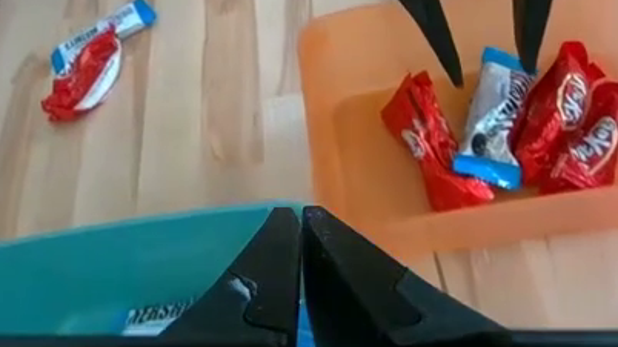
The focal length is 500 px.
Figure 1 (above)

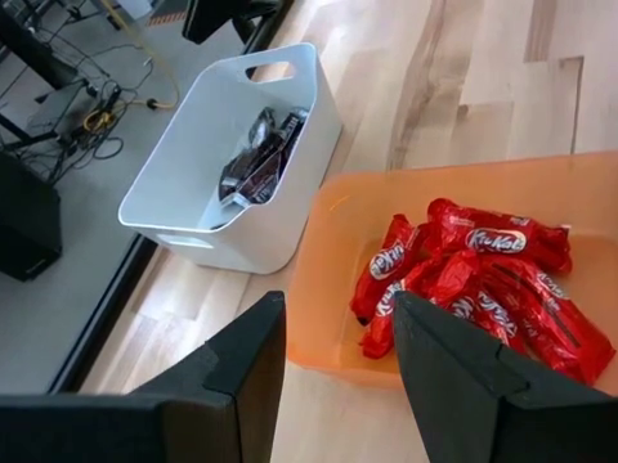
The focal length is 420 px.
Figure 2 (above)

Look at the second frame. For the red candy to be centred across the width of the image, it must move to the left.
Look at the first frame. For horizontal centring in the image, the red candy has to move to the left.
